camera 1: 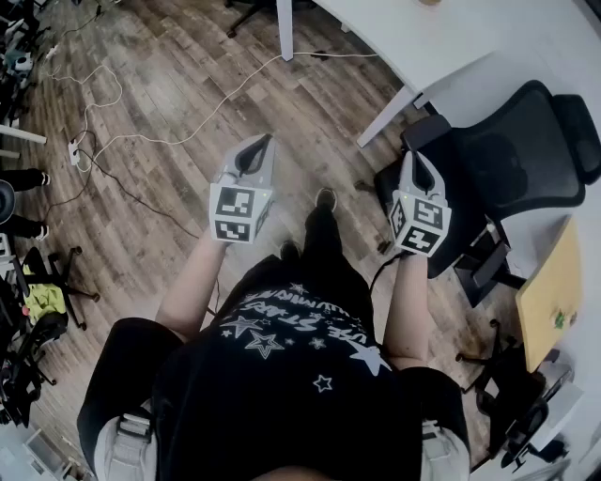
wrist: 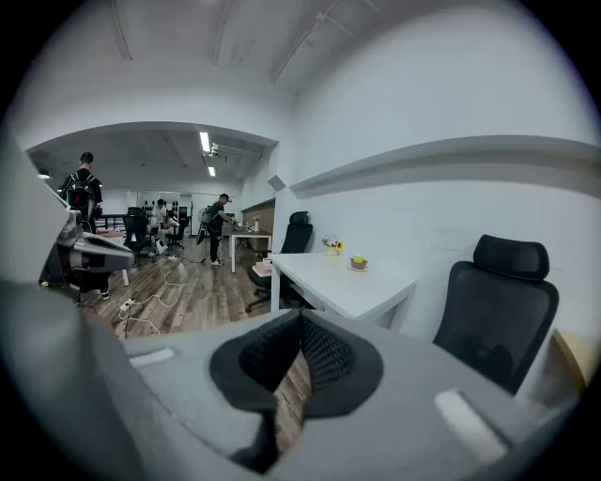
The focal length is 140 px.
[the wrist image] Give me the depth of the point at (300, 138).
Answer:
Its depth is about 1.58 m.
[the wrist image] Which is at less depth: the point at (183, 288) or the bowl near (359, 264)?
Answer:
Pretty sure it's the bowl near (359, 264).
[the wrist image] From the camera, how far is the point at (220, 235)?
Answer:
I'd say 2.77 m.
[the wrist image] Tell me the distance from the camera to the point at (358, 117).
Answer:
0.83 m from the camera.
